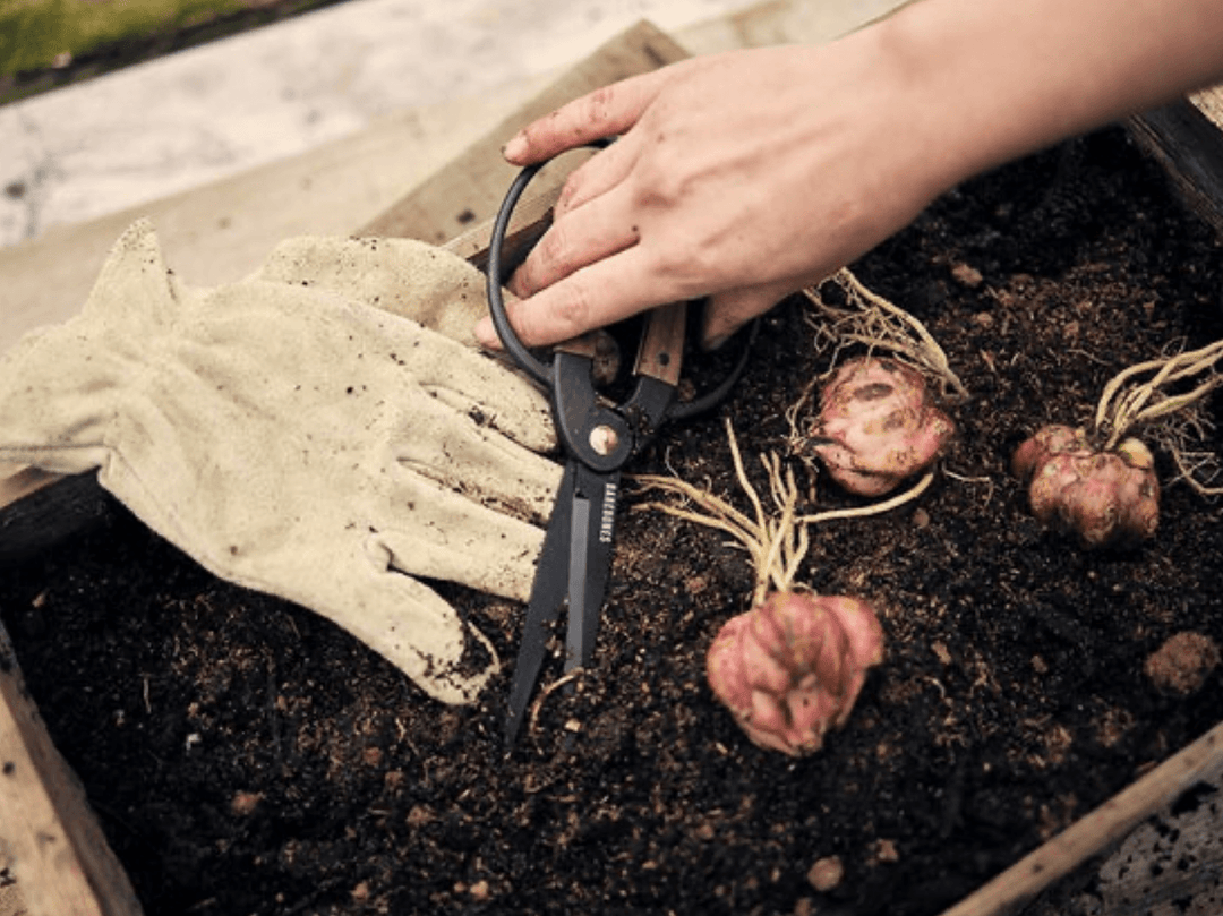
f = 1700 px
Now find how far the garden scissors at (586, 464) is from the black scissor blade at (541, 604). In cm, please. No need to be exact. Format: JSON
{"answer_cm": 5}
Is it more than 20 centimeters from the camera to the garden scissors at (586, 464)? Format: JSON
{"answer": true}
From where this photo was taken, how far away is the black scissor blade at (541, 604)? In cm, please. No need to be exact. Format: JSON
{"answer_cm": 54}
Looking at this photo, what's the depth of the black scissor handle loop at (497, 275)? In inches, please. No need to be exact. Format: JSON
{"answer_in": 22}
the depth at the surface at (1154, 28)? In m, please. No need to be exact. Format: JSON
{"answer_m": 0.48}
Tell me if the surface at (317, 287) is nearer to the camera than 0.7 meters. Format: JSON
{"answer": true}
